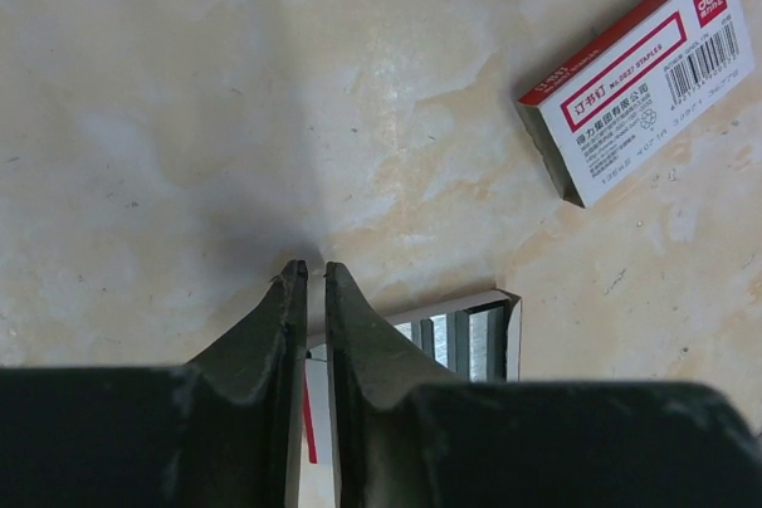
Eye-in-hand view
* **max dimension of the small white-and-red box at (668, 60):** 0.069 m
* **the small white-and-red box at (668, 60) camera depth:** 0.152 m
